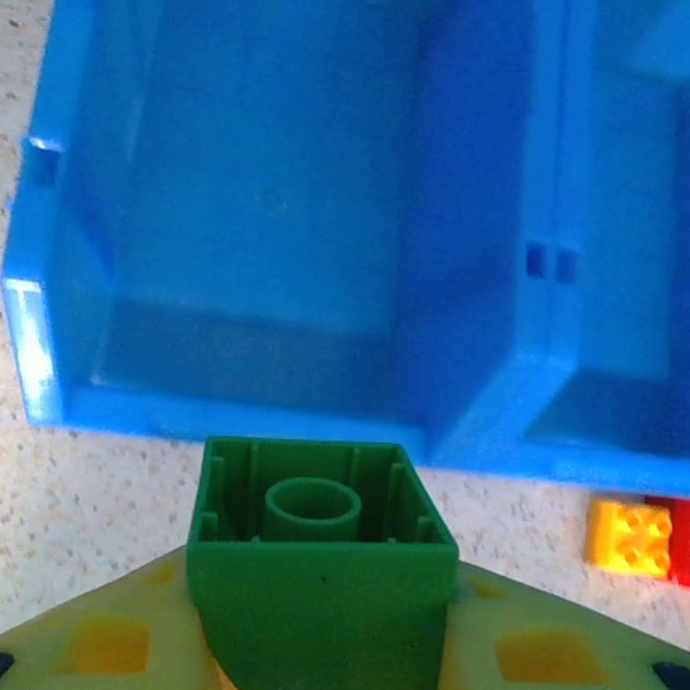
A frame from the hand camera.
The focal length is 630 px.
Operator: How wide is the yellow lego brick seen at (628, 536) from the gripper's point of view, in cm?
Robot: Probably around 3.6 centimetres.
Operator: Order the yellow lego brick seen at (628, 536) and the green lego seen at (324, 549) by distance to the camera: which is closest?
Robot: The green lego, it seems.
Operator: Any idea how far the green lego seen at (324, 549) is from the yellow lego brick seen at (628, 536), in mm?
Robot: Approximately 266 millimetres.
